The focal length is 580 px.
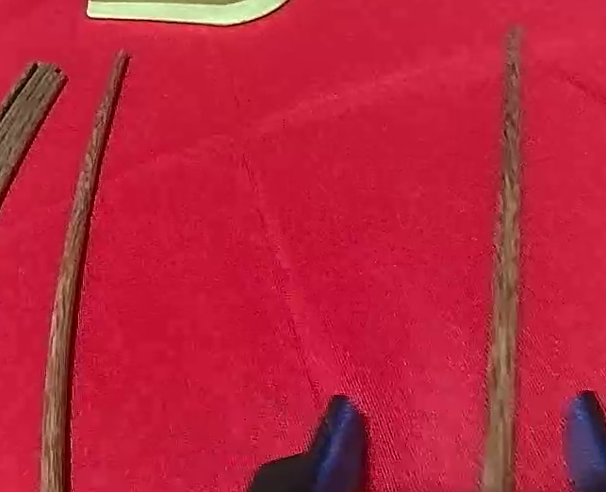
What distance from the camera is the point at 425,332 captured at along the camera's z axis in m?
0.141

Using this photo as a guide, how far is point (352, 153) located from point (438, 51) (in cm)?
6.2

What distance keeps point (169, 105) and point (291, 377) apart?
0.440 ft

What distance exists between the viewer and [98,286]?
0.179m

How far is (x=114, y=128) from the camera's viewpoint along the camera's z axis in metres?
0.229

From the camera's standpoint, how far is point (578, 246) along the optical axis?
0.472ft

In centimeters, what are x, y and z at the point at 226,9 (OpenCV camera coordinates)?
(-4.0, -10.8, 25.5)

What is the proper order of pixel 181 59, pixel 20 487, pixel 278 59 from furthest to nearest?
pixel 181 59
pixel 278 59
pixel 20 487

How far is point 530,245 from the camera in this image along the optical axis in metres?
0.148

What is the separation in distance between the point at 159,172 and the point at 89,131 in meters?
0.055

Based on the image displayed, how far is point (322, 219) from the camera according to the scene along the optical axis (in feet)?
0.562

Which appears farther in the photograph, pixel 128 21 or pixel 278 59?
pixel 128 21

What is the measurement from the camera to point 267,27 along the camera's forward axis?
249mm

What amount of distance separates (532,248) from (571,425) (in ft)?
0.181

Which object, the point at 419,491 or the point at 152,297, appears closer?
the point at 419,491

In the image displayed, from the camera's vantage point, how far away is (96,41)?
0.942ft

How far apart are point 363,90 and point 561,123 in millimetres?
71

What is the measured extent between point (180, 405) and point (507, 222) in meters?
0.101

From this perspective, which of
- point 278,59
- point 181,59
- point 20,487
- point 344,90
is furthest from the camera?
point 181,59

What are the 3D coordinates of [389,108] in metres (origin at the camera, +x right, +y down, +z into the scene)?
(0.028, -0.047, 0.194)

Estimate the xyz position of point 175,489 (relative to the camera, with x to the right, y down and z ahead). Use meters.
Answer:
(-0.034, 0.058, 0.132)

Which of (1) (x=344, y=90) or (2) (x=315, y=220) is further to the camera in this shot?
(1) (x=344, y=90)

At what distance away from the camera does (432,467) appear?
12.0 cm
